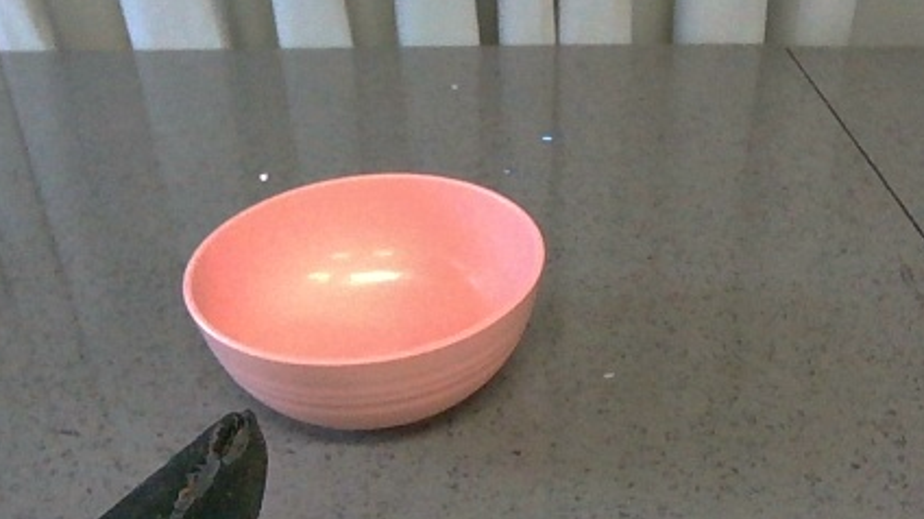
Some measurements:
Input: how far is the bowl at (365, 299) away from the gripper tips
Give it in mm. A rough figure will do.
Output: 300
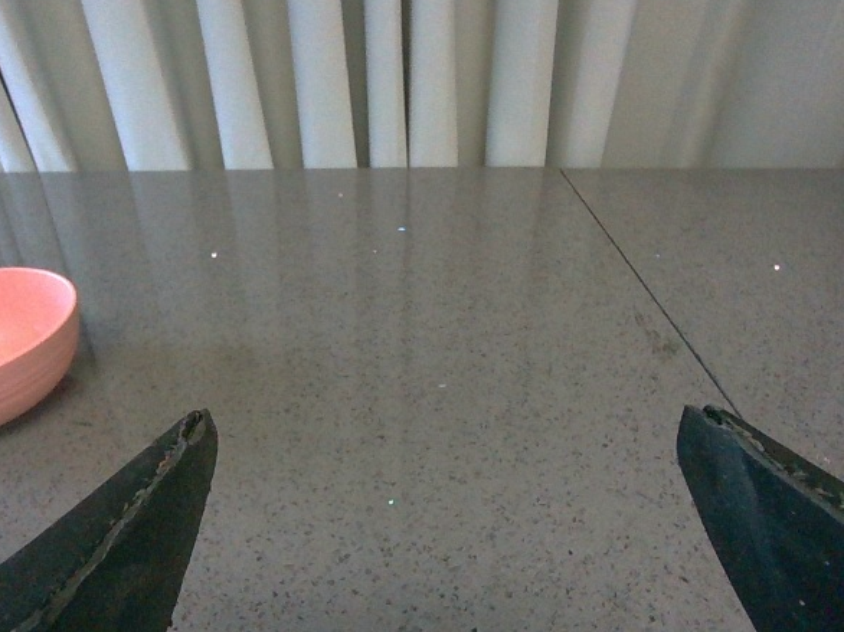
Input: how far is the bowl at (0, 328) away from the gripper tips
Give it in mm. A rough figure will do.
Output: 386
